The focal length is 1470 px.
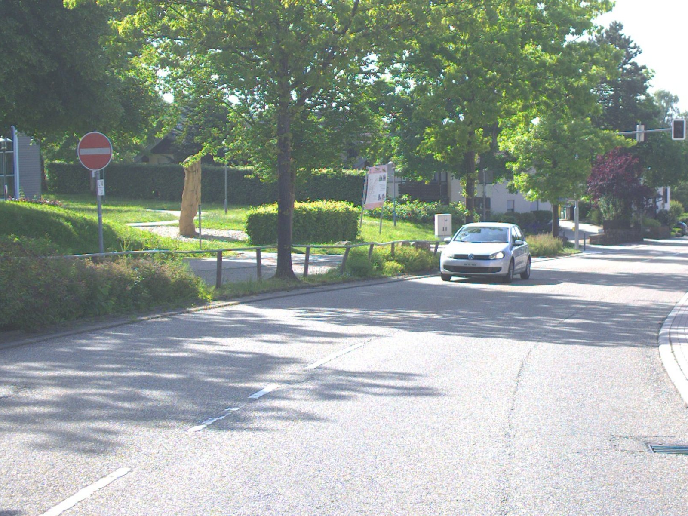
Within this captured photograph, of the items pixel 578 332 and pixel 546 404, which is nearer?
pixel 546 404

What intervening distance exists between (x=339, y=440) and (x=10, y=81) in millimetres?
29623

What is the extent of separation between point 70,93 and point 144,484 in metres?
35.5

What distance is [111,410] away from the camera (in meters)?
11.7

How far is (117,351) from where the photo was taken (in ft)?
54.0

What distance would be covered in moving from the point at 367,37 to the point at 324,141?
2388 cm

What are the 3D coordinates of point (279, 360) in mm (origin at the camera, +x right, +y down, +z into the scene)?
(-689, 1093, 15850)

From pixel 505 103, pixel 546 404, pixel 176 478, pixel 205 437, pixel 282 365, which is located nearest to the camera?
pixel 176 478

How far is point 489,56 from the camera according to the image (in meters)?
43.0

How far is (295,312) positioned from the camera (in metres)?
23.0

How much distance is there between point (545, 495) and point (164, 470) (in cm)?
236

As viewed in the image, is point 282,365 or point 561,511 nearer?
point 561,511

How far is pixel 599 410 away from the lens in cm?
1234

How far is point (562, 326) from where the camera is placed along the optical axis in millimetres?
21575

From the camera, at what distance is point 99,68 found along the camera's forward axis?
1605 inches

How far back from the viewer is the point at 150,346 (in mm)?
16989

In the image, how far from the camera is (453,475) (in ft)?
29.4

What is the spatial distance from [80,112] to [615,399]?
31.9m

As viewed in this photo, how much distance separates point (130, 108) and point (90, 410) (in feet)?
103

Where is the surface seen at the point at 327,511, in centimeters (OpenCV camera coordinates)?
(-9, 134, 789)

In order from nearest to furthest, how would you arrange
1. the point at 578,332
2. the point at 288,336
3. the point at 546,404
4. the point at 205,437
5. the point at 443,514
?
1. the point at 443,514
2. the point at 205,437
3. the point at 546,404
4. the point at 288,336
5. the point at 578,332

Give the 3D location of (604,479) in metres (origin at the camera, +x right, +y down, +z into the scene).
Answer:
(1.59, 1.34, 8.97)

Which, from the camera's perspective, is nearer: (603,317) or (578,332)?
(578,332)
